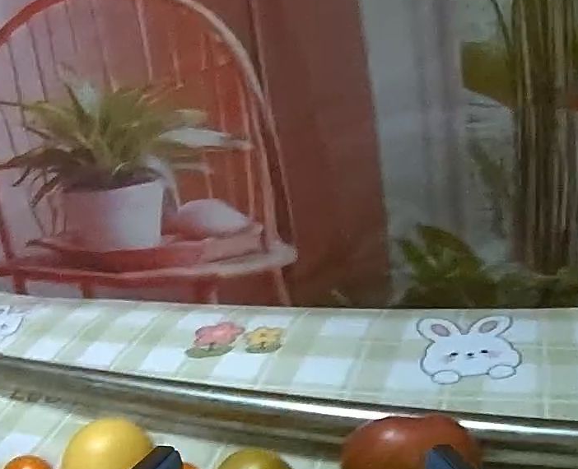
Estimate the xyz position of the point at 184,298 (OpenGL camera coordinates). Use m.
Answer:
(-0.135, -0.081, -0.782)

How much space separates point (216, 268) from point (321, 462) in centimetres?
43.7

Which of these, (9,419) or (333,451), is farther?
(9,419)

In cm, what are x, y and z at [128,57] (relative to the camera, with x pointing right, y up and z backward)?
(-18.2, 20.6, -66.9)

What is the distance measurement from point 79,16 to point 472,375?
0.57 meters

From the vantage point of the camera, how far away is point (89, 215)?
0.77 metres

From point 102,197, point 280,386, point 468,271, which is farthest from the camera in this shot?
point 102,197

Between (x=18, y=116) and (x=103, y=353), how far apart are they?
0.39m

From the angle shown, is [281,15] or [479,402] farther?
[281,15]

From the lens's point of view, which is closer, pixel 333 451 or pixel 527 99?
pixel 333 451

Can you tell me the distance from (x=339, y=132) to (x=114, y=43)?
0.28 meters

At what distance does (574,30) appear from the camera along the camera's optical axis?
544mm

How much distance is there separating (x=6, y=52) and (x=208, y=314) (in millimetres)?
445

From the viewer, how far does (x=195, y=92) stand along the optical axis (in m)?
0.67

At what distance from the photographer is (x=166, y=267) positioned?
0.78m

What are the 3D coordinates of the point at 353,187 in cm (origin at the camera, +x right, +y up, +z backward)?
(7.1, 5.3, -67.8)

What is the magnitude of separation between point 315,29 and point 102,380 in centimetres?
40.4

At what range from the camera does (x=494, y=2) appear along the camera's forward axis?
0.56 meters

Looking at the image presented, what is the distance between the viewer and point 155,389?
0.40 m

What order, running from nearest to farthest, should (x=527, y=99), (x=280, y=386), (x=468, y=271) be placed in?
(x=280, y=386) < (x=527, y=99) < (x=468, y=271)

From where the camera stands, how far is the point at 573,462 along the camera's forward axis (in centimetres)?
28.8

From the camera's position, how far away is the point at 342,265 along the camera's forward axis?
0.72 m

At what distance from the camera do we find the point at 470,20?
0.57 m
